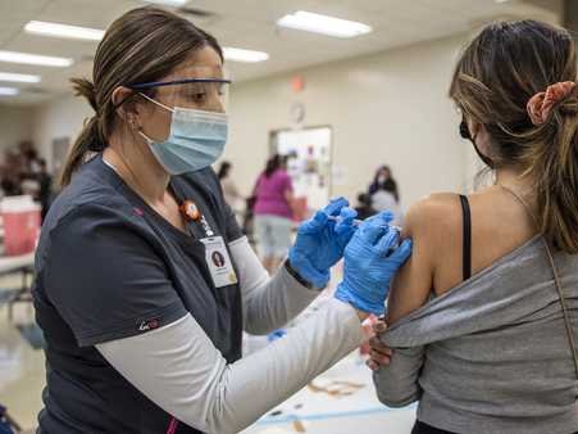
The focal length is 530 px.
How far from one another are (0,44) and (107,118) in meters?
7.00

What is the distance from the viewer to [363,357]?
208cm

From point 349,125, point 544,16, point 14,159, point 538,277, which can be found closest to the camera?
point 538,277

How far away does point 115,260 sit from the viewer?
0.80 m

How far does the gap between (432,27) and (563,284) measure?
5623 mm

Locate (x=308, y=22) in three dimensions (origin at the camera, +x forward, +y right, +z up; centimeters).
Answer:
(584, 21, 212)

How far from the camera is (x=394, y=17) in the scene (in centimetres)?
545

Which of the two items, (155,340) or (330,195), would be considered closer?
(155,340)

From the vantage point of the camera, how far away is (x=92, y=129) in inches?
41.4

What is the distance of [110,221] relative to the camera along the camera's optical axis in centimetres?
81

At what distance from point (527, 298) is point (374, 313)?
250 mm

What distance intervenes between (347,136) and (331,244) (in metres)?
6.52

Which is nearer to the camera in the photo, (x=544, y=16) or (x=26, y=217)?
(x=26, y=217)

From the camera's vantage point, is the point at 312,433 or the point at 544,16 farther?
the point at 544,16

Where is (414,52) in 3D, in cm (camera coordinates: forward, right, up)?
(658, 157, 206)

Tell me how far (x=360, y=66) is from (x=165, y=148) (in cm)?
673

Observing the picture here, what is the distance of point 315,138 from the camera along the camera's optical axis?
8224 millimetres

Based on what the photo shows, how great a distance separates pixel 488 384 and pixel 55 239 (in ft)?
2.23

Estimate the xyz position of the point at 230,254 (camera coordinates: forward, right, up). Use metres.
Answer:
(1.21, -0.13, -0.08)

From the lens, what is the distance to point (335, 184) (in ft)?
25.7

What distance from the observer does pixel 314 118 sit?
8.13m

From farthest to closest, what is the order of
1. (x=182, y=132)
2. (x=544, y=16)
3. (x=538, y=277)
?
1. (x=544, y=16)
2. (x=182, y=132)
3. (x=538, y=277)

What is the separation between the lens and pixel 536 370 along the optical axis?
792 millimetres
